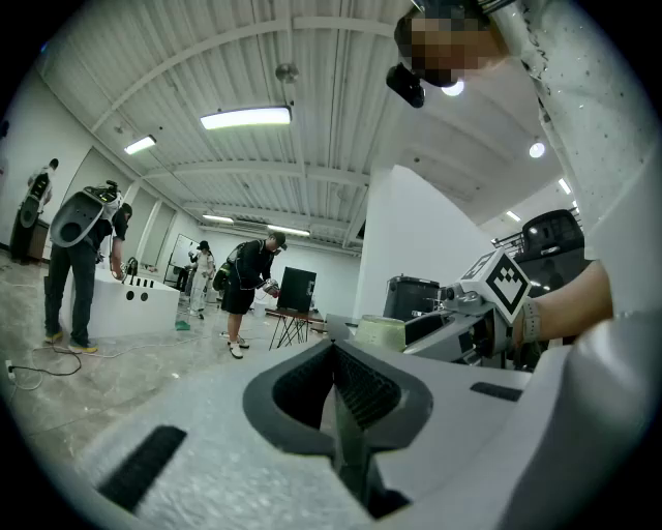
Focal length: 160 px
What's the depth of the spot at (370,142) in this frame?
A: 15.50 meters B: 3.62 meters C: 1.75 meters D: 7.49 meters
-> C
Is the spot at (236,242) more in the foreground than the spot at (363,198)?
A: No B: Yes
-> A
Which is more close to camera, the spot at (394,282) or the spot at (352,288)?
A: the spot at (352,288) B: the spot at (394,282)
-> B
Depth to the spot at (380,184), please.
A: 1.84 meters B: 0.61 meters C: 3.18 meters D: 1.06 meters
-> A
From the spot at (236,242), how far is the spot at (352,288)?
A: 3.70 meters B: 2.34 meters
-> A
